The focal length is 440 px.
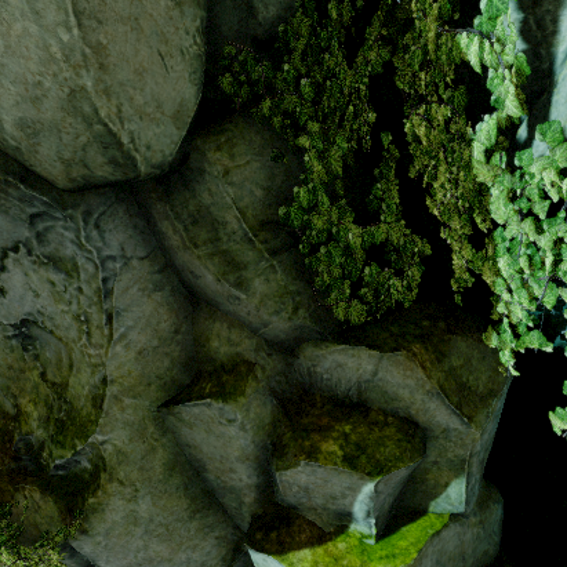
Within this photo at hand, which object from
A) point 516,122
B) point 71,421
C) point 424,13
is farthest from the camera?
point 71,421

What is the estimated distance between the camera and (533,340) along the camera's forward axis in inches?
158

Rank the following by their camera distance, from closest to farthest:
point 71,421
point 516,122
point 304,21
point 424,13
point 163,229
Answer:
point 516,122 → point 424,13 → point 304,21 → point 163,229 → point 71,421

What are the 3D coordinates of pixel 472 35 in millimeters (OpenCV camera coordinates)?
(1460, -1877, 3622)

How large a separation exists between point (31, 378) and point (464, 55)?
19.7 feet

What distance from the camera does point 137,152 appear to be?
4.20 metres

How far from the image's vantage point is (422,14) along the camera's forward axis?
421 cm

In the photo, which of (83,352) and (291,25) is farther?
(83,352)

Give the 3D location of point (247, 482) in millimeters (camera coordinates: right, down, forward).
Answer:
(-452, 2522, 5310)

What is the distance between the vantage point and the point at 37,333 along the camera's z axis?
561cm

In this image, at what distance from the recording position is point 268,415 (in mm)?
5180

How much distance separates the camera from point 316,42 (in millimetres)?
4796

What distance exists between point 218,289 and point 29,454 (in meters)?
3.53

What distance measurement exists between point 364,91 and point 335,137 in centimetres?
117

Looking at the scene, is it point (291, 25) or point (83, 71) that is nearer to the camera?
point (83, 71)

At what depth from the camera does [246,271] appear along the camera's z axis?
492 cm

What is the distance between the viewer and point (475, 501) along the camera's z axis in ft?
18.3

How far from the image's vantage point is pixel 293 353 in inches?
210

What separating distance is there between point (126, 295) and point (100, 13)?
2782mm

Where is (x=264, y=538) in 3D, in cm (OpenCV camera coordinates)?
(-24, 321, 518)

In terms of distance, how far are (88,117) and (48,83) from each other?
1.12 feet

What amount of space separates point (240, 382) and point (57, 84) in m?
3.27

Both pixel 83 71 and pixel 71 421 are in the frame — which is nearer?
pixel 83 71
